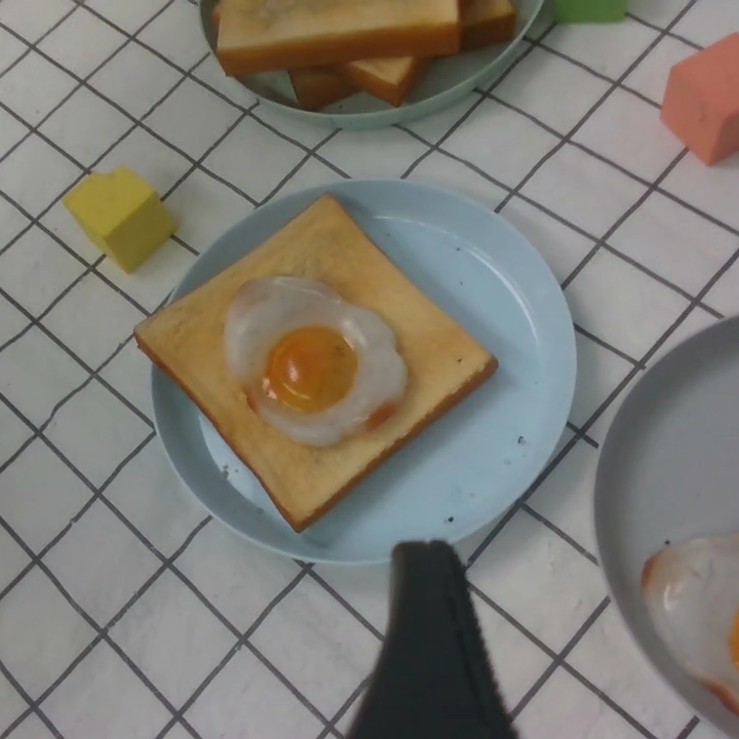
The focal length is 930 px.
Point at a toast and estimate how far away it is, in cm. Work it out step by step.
Location: (320, 247)
Edges: (219, 431), (403, 275)
Span in pixels = sqrt((403 - 219)^2 + (431 - 275)^2) = 241 px
Actual span ≈ 11.2 cm
Depth = focal length * actual span / span in pixels = 930 * 11.2 / 241 = 43.2 cm
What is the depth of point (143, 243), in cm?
48.1
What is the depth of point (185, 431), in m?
0.432
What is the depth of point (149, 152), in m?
0.523
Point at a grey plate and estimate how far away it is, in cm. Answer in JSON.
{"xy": [717, 465], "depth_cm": 37.9}
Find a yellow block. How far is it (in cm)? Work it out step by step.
Location: (124, 219)
Edges: (87, 176), (154, 249)
Span in pixels = sqrt((154 - 87)^2 + (249 - 176)^2) = 99 px
Actual span ≈ 5.0 cm
Depth = focal length * actual span / span in pixels = 930 * 5.0 / 99 = 47.0 cm
